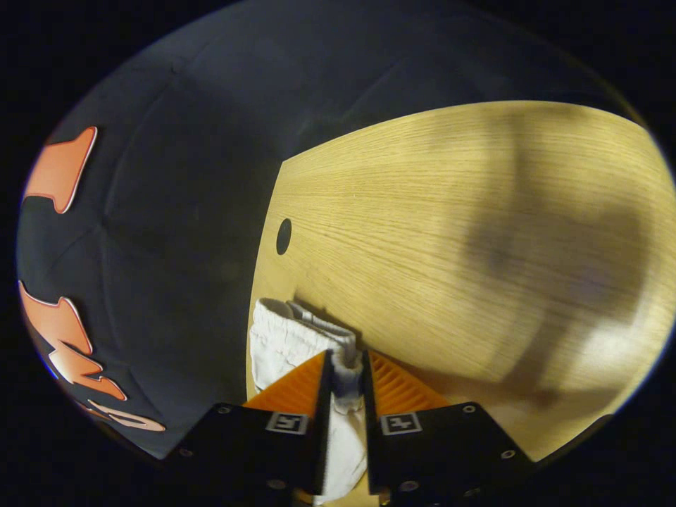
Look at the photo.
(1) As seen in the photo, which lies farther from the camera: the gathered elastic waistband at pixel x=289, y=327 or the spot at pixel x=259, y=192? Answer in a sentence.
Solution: Of the pair the gathered elastic waistband at pixel x=289, y=327 and the spot at pixel x=259, y=192, the one farther out is the spot at pixel x=259, y=192.
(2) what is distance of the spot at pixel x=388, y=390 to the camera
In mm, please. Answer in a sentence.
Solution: The camera is separated from the spot at pixel x=388, y=390 by 84 millimeters.
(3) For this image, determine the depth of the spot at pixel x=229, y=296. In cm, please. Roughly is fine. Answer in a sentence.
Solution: Along the camera's viewing axis, the spot at pixel x=229, y=296 is 43 centimeters out.
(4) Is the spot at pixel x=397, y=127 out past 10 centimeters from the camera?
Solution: Yes.
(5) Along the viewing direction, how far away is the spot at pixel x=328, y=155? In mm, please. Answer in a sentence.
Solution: Along the camera's viewing axis, the spot at pixel x=328, y=155 is 249 millimeters out.
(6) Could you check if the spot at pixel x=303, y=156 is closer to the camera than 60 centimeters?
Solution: Yes.
